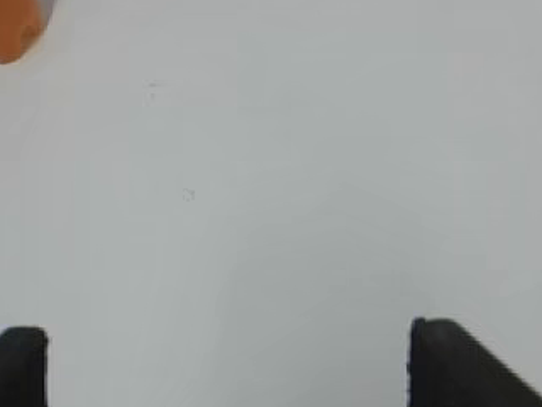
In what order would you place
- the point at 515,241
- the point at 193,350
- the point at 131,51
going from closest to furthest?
the point at 193,350 < the point at 515,241 < the point at 131,51

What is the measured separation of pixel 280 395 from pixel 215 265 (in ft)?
0.25

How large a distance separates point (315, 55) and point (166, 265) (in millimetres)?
174

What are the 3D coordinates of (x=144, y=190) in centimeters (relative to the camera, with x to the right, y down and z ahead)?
(-6.7, -0.7, 43.8)

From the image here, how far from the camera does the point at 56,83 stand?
483 mm

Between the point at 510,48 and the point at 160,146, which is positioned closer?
the point at 160,146

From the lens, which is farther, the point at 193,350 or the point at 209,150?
the point at 209,150

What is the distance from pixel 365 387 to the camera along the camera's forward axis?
37.7cm

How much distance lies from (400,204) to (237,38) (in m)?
0.15

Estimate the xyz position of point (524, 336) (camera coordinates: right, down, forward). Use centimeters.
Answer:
(11.9, 6.3, 39.8)

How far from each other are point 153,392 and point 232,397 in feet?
0.12

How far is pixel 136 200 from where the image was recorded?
0.43 meters

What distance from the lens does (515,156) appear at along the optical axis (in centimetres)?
46.7

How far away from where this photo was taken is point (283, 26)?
1.715 feet

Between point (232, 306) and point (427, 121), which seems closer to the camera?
point (232, 306)

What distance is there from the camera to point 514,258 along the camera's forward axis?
42.4cm

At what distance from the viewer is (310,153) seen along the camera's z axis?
461 mm

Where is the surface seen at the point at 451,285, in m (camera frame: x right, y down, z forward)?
(0.089, 0.040, 0.413)

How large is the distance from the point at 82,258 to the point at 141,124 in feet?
0.31

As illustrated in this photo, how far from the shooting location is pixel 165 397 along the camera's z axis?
14.51 inches

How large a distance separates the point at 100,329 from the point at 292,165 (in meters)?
0.14

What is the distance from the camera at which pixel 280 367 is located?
1.250 ft

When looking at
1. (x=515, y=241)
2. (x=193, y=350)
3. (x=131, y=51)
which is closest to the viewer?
(x=193, y=350)
